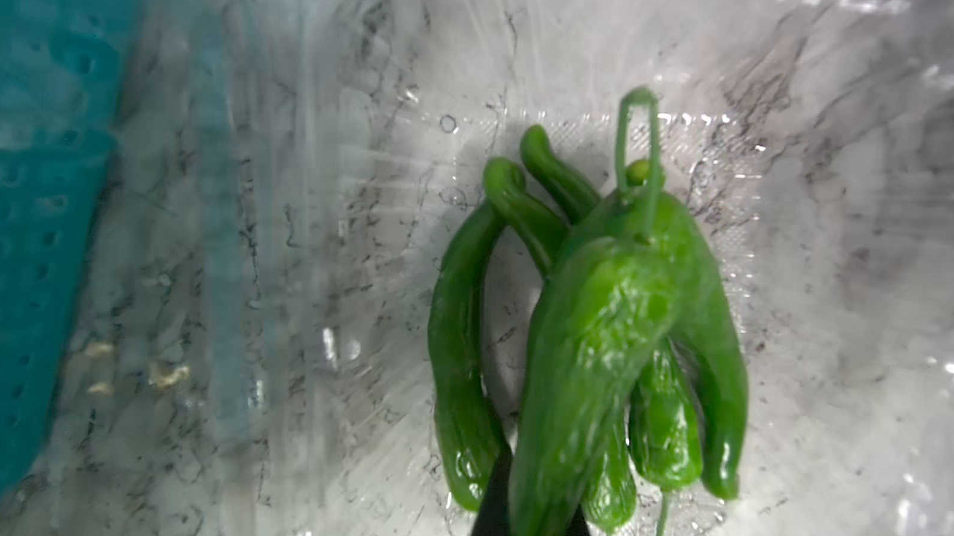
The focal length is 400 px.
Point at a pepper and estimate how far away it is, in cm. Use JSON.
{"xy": [469, 431], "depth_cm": 12.0}
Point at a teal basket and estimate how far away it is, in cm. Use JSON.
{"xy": [44, 118], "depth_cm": 11.8}
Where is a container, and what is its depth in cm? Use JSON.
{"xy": [839, 71], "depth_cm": 11.2}
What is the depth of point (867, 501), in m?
0.13
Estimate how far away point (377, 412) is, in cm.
13.7
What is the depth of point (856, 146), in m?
0.11
